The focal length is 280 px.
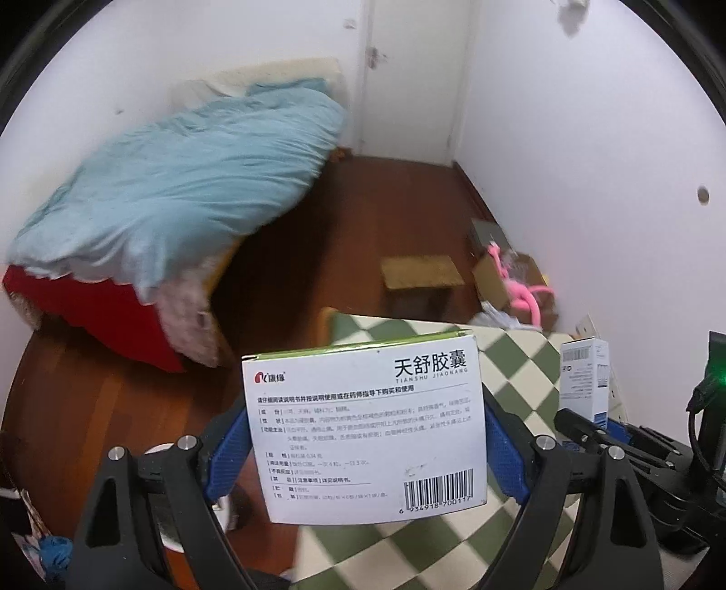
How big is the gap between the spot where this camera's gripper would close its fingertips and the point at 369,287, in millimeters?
1004

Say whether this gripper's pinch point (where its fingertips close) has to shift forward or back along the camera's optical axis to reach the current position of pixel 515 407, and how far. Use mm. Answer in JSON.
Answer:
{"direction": "forward", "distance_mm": 255}

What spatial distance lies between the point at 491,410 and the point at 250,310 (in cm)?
103.0

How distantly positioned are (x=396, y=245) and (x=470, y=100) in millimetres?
1581

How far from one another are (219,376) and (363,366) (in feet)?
2.914

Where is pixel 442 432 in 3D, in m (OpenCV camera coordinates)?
(0.027, 0.044, 0.087)

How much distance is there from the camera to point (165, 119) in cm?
126.5

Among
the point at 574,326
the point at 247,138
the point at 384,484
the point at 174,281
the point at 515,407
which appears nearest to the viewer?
the point at 384,484

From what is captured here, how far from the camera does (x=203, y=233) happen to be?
45.4 cm

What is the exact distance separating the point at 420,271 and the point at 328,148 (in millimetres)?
825

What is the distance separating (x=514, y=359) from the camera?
447mm

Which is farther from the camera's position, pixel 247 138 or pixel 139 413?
pixel 247 138

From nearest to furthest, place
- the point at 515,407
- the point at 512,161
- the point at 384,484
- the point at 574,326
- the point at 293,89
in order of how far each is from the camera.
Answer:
1. the point at 384,484
2. the point at 515,407
3. the point at 574,326
4. the point at 512,161
5. the point at 293,89

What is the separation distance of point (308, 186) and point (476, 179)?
1.391 meters

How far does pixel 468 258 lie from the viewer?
132.9 centimetres

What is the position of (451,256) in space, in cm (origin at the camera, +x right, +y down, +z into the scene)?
(42.6, -25.4, 132.2)

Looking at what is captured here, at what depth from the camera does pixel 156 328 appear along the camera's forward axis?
572mm

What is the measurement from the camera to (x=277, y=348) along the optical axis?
903mm

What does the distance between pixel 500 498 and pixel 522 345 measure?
28.9 centimetres

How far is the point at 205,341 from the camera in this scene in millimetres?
599

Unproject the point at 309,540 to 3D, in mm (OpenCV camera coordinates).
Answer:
(-70, 290, 251)

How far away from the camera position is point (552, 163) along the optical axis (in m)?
0.881

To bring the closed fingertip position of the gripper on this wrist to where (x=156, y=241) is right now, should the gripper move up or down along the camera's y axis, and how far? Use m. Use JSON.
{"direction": "up", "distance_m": 0.151}

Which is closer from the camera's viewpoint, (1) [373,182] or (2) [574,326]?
(2) [574,326]

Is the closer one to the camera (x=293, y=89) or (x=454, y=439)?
(x=454, y=439)

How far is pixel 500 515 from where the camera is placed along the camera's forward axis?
10.73 inches

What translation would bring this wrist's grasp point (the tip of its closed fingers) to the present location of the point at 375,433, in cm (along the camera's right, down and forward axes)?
(0.4, 0.8, -4.2)
